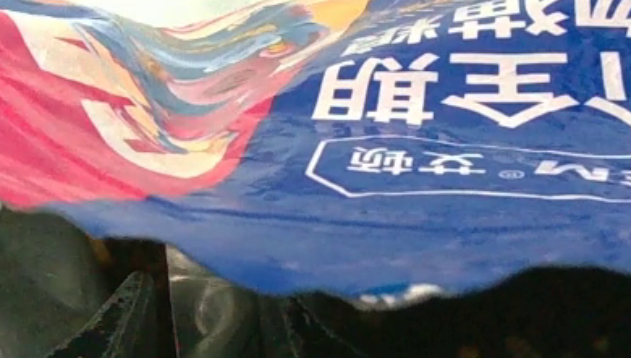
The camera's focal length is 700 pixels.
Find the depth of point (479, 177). about 97 mm
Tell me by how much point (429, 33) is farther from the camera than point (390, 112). about 21 mm
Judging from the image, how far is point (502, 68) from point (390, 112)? about 21 mm
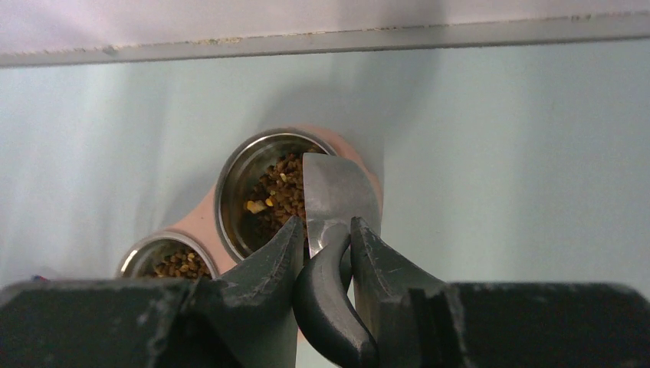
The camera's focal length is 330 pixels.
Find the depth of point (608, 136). about 263 mm
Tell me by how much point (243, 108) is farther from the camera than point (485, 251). about 93 mm
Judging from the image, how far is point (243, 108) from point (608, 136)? about 343 mm
